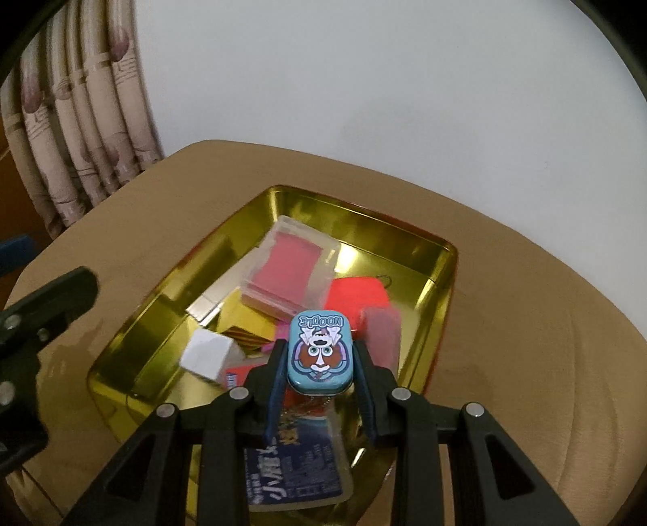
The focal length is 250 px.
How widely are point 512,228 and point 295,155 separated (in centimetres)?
38.1

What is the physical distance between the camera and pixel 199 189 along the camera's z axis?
347 mm

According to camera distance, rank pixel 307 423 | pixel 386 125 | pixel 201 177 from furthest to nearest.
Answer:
pixel 201 177
pixel 386 125
pixel 307 423

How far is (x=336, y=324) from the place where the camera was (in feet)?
0.396

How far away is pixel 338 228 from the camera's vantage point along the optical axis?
10.21 inches

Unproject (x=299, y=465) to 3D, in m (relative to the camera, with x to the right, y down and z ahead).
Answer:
(-0.012, 0.099, 0.104)

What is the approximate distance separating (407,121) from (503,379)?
0.333 metres

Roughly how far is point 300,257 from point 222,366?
0.095m

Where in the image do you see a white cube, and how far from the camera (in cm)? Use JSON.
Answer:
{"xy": [208, 354], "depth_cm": 14.9}

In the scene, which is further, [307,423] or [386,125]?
[386,125]

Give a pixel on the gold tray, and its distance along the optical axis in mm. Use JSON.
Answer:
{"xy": [440, 263], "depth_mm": 226}

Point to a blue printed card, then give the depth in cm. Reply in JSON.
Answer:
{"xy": [295, 465], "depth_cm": 10.4}

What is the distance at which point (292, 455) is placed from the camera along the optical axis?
108mm

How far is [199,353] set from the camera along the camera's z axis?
0.491 ft

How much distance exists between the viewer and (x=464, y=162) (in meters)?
0.283

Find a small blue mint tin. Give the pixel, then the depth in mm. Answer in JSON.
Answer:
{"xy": [320, 353], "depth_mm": 110}

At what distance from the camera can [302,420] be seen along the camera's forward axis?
0.398 ft

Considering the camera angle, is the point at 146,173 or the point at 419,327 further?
the point at 146,173

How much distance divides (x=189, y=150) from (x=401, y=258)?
0.504 m

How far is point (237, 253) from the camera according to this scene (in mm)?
218

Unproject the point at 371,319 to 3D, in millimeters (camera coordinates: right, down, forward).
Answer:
(32, 29, 160)
